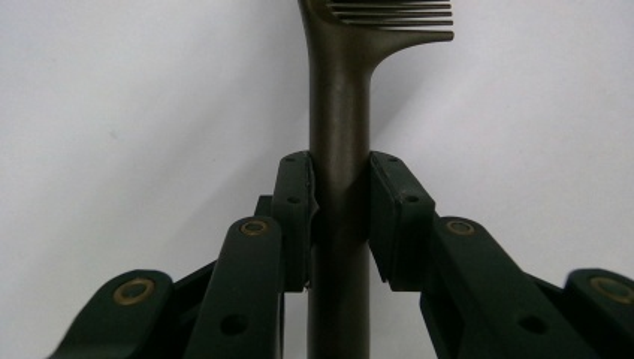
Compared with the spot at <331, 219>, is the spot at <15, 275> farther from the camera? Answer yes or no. yes
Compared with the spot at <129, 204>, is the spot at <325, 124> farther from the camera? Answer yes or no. no
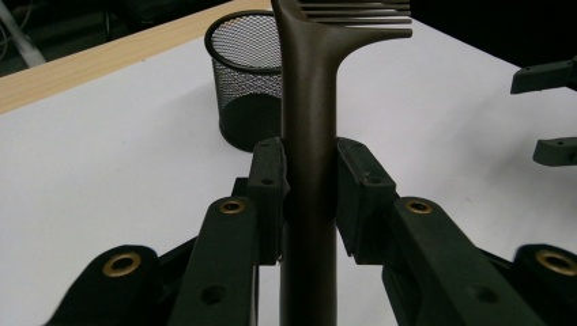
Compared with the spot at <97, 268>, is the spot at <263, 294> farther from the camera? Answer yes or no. yes
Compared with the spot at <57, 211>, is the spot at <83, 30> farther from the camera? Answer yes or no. yes
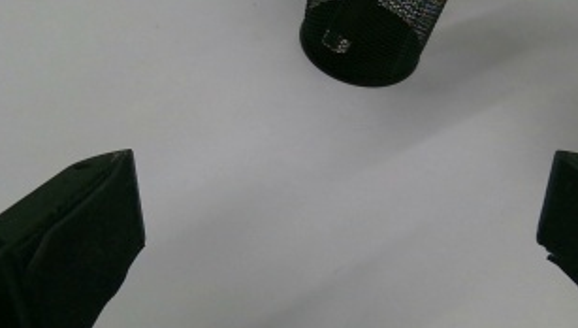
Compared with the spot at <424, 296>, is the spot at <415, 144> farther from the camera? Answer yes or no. yes
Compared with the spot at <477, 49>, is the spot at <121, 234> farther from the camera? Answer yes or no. no
